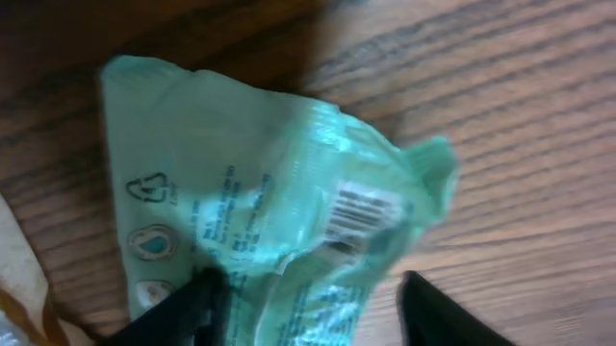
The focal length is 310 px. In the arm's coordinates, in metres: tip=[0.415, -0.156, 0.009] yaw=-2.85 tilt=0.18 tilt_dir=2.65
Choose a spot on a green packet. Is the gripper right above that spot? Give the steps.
Green packet: at (268, 190)
Where the gripper would land: (306, 284)
Error right in the image ≈ -0.009 m
Error up in the image ≈ 0.036 m
Image right, in the arm's axes = (cos(yaw), sin(yaw)) = (cos(-2.85), sin(-2.85)) = (-0.958, -0.287)
Image up, in the arm's axes = (-sin(yaw), cos(yaw)) = (0.287, -0.958)
Move = error right × image right + error up × image up = -0.009 × (-0.958, -0.287) + 0.036 × (0.287, -0.958) = (0.019, -0.032) m
Goal = tip + move = (0.415, -0.156) + (0.019, -0.032) = (0.434, -0.188) m
Length of the move = √(0.019² + (-0.032)²) = 0.037 m
Lined up (within 0.02 m)? 0.037 ≥ 0.02, so no
